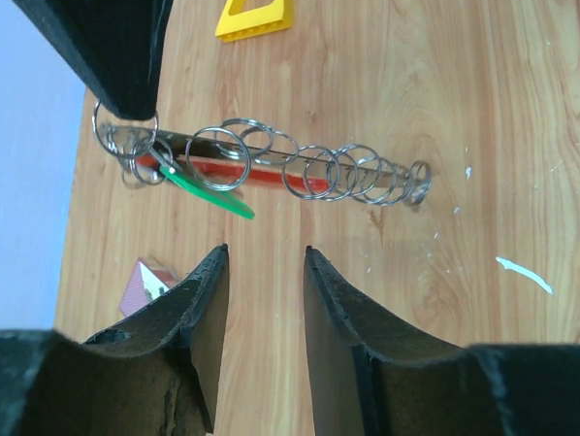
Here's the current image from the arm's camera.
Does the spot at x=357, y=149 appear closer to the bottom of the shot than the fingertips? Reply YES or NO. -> NO
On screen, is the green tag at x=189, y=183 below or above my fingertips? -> above
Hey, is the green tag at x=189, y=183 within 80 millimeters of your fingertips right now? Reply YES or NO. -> YES
